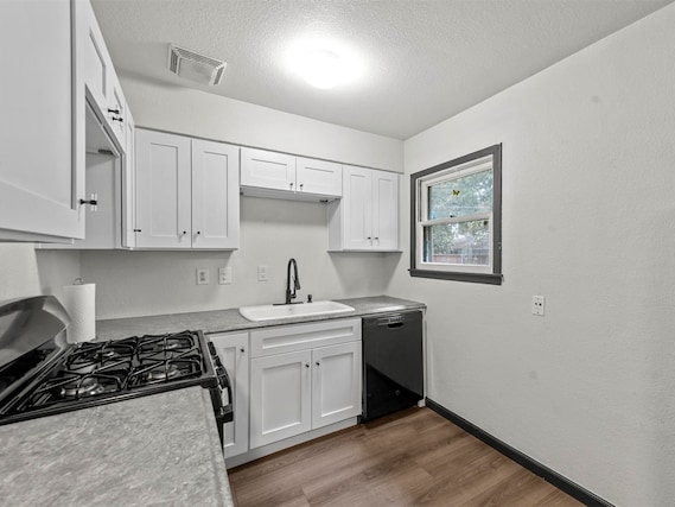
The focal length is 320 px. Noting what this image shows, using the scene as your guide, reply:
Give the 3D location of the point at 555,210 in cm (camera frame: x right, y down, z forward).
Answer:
(128, -25, 182)

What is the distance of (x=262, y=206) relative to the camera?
8.92ft

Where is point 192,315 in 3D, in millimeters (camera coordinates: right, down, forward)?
(-1022, 437, 2337)

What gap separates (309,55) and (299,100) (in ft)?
1.86

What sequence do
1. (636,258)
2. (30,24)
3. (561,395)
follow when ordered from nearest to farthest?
(30,24) → (636,258) → (561,395)

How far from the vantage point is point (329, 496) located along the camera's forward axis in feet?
5.85

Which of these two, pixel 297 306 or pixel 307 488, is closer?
pixel 307 488

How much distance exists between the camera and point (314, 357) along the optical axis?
7.47 feet

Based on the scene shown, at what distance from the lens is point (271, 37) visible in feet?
5.47

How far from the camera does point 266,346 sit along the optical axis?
2124mm

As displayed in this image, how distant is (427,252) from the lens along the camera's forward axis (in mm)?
2892

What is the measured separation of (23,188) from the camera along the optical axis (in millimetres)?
620

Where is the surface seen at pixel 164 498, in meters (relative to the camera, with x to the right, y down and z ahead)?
(-0.30, 0.43, 0.58)

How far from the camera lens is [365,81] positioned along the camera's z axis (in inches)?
81.4

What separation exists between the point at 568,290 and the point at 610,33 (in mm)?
1329

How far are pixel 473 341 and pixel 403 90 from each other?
1843mm

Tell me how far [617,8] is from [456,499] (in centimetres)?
256

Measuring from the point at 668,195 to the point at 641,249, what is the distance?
26cm

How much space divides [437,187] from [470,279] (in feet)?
3.07

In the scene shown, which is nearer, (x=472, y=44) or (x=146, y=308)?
(x=472, y=44)

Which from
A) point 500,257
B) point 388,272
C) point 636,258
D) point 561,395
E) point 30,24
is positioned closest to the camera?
point 30,24

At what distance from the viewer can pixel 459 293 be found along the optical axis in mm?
2453

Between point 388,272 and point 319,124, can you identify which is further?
point 388,272
